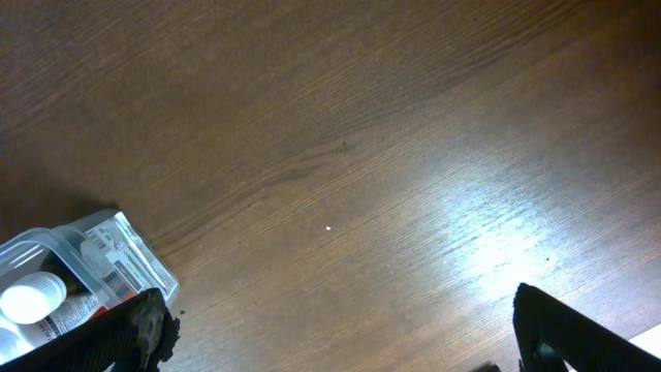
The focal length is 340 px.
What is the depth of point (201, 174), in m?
0.325
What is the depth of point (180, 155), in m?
0.320
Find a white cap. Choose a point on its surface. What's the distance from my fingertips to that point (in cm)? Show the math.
Where the fingertips would meet: at (326, 308), depth ≈ 9.5 cm
White cap: at (35, 295), depth ≈ 22.1 cm
Forward = object depth - fingertip depth = 22.1 - 9.5 = 12.6 cm
Right of the fingertips ≈ -19.4 cm
Down from the fingertips ≈ 3.9 cm
Straight-line distance = sqrt(forward^2 + right^2 + down^2) = sqrt(12.6^2 + (-19.4)^2 + 3.9^2) = 23.5 cm
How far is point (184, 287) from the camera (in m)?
0.352
